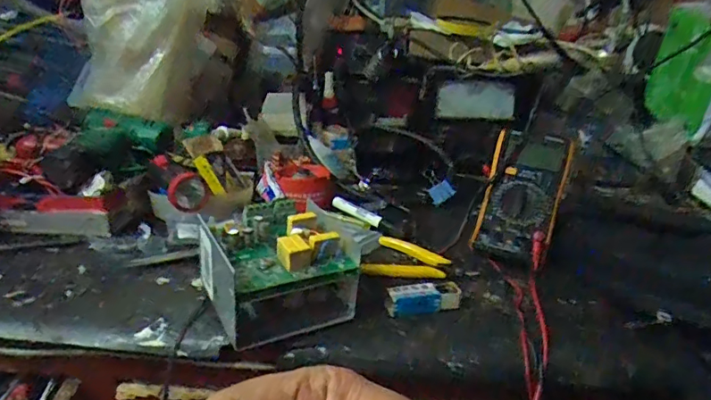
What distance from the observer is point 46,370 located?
47.3cm

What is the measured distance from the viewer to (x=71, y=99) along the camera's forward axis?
31.45 inches

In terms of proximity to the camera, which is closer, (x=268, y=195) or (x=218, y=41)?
(x=268, y=195)

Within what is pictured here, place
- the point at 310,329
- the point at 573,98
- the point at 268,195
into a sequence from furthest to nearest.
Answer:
the point at 573,98
the point at 268,195
the point at 310,329

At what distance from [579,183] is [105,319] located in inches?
21.00

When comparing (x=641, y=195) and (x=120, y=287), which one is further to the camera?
(x=641, y=195)

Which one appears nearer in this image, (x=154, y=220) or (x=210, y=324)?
(x=210, y=324)

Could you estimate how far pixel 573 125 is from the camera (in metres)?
0.849

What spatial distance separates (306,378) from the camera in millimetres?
172

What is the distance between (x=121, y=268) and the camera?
53.2cm

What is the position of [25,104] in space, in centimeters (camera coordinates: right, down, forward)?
(-51.9, -15.0, 80.2)

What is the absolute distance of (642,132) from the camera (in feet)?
2.139

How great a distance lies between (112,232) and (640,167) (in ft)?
2.112

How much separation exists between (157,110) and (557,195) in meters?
0.591

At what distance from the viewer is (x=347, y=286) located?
0.429 meters

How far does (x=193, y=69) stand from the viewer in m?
0.811

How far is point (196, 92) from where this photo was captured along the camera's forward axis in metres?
0.824

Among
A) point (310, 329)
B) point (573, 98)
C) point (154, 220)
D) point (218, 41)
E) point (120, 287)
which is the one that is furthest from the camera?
point (218, 41)

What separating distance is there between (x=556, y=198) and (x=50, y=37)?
0.754m

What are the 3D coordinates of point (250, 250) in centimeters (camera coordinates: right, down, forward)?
(-9.0, 4.3, 43.7)

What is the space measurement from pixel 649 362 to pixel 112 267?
0.518 meters

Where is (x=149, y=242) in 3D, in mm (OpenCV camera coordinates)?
(-233, 48, 576)

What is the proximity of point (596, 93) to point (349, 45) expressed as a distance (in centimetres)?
44.0
